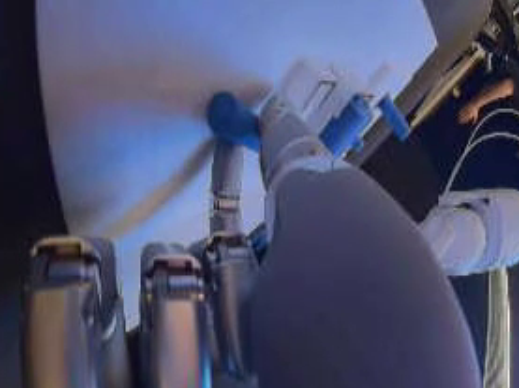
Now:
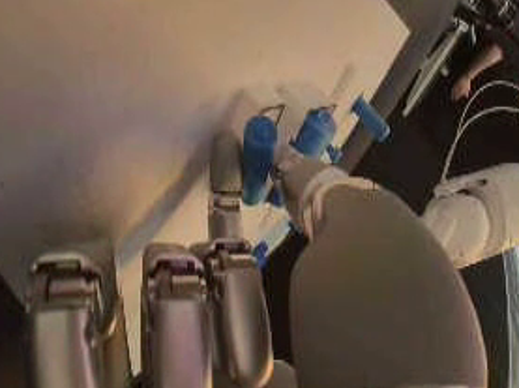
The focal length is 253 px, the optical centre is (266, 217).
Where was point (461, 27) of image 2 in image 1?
[479, 52]
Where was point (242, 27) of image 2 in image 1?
[317, 0]
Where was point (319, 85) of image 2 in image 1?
[358, 74]
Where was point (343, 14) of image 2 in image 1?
[391, 13]
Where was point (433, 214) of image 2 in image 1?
[433, 223]
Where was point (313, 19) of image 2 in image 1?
[369, 11]
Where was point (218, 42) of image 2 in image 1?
[296, 7]
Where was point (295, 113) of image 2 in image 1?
[342, 93]
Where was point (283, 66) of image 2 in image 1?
[337, 47]
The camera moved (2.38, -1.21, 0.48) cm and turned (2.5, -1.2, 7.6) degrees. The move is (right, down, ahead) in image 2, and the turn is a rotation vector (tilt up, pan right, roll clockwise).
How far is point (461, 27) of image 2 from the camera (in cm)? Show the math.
In image 1: (479, 52)
Lens distortion: too large to triangulate
Depth by eye ≈ 96.6 cm
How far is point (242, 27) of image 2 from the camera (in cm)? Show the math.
In image 1: (317, 0)
Lens distortion: too large to triangulate
Depth by eye ≈ 9.2 cm
